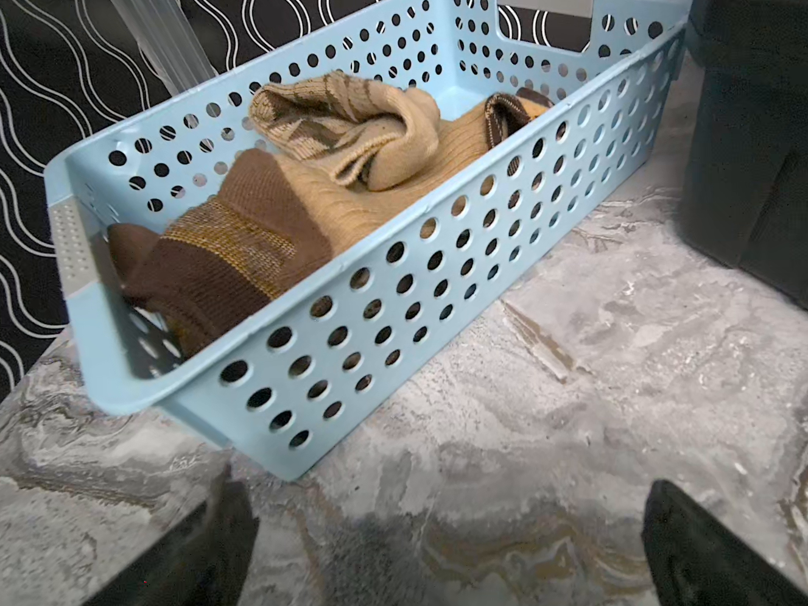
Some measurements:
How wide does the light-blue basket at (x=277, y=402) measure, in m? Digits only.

0.27

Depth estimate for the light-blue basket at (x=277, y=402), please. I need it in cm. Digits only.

13

